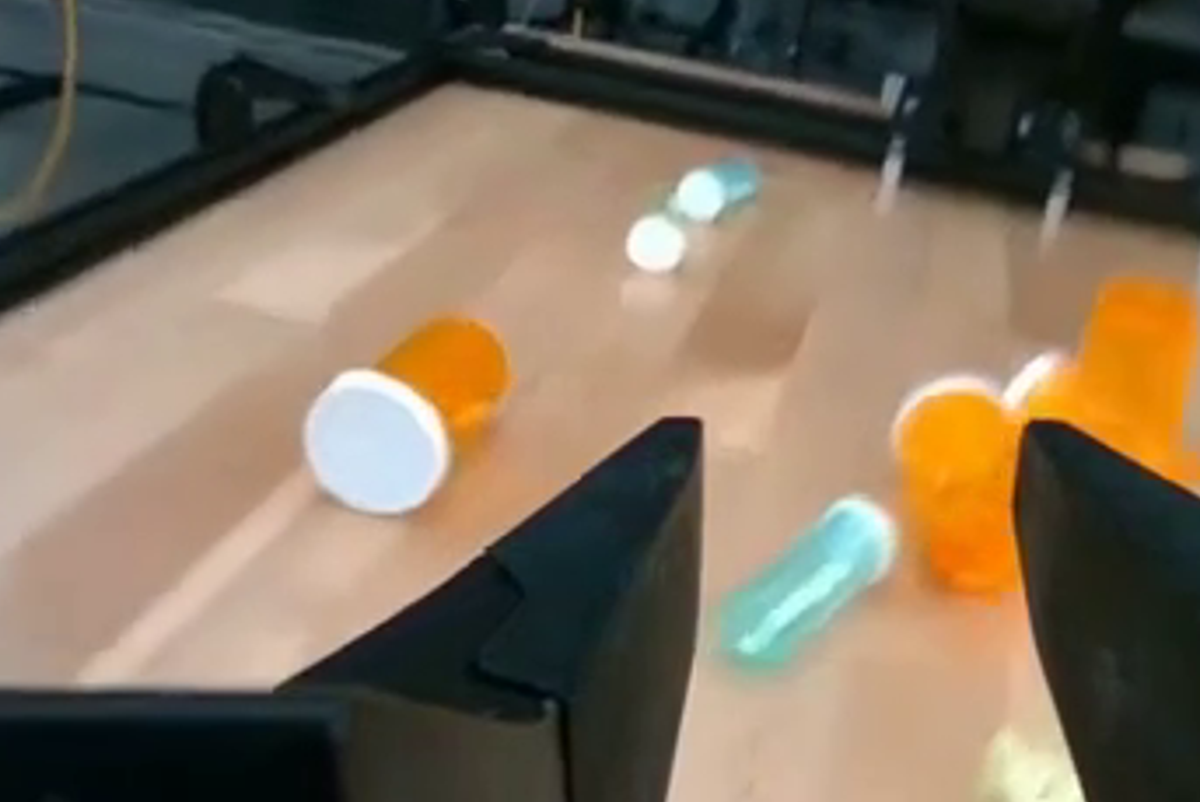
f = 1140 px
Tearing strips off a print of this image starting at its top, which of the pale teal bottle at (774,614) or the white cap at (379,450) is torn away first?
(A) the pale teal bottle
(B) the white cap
B

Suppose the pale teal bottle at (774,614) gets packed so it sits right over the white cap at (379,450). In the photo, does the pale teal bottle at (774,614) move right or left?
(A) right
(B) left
B

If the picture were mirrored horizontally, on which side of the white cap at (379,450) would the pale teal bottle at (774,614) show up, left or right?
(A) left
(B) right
A

